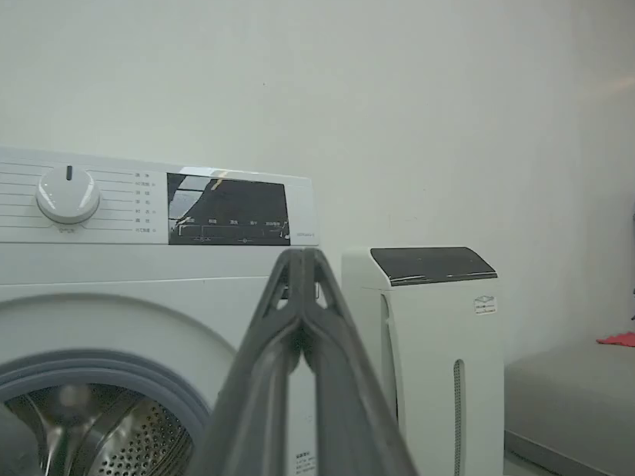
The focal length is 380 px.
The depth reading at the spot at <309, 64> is 1002 millimeters.
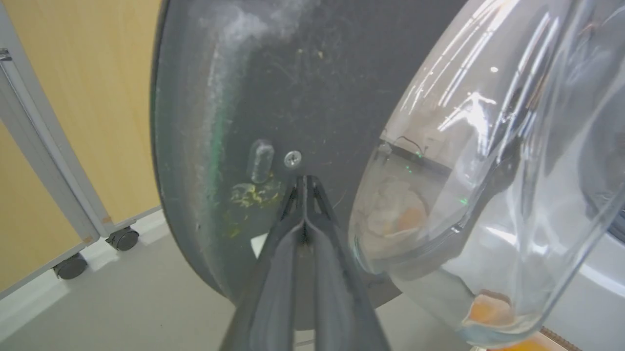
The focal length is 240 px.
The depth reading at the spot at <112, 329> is 486 millimeters.
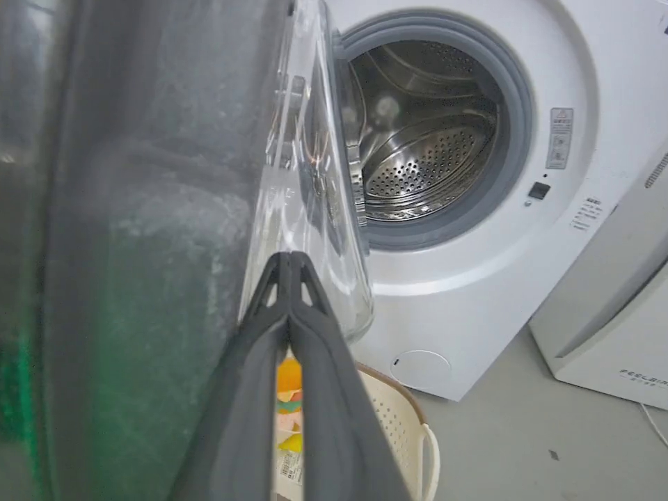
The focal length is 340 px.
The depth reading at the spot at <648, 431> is 849 millimeters.
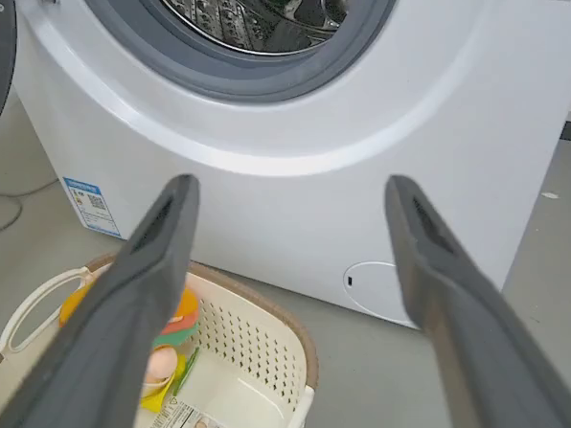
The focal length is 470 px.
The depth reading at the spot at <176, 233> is 90 millimeters.
